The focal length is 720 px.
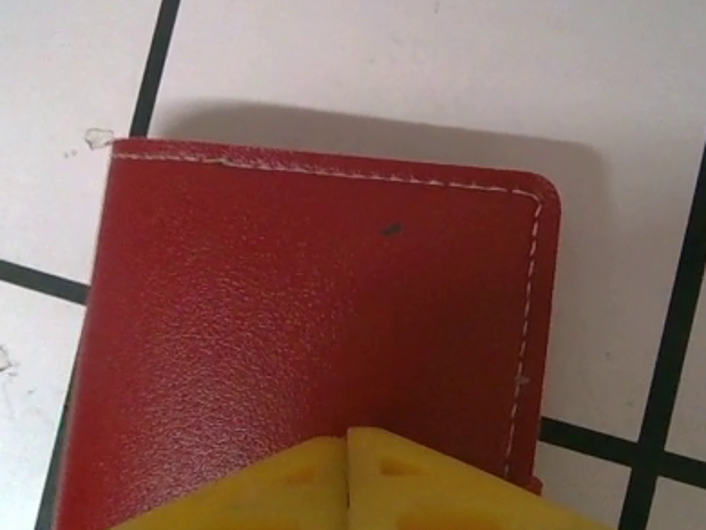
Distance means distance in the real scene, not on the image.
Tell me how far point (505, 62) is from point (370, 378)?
5.7 centimetres

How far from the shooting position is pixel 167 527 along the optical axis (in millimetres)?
70

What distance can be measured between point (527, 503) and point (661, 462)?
0.052 metres

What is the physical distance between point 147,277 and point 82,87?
0.048 meters

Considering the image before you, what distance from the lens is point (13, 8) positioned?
0.141 m

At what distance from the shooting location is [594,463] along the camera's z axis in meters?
0.116

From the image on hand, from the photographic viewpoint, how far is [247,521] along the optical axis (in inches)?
2.85

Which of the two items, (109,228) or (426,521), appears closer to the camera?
(426,521)

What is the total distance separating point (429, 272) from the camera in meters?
0.106

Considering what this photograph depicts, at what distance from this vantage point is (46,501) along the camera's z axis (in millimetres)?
139

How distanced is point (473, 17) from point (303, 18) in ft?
0.101

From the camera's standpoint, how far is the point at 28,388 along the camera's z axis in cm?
14.0

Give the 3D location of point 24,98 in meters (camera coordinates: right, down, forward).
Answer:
(-0.067, -0.034, 0.141)

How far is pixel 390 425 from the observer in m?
0.107

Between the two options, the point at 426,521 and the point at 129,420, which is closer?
the point at 426,521

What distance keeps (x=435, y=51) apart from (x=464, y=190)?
3.1cm

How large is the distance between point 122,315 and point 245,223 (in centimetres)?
2.6

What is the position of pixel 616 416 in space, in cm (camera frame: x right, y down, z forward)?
(4.1, 2.4, 11.6)

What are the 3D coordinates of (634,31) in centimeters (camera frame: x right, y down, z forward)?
(4.6, -3.8, 11.5)

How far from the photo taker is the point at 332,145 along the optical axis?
126mm
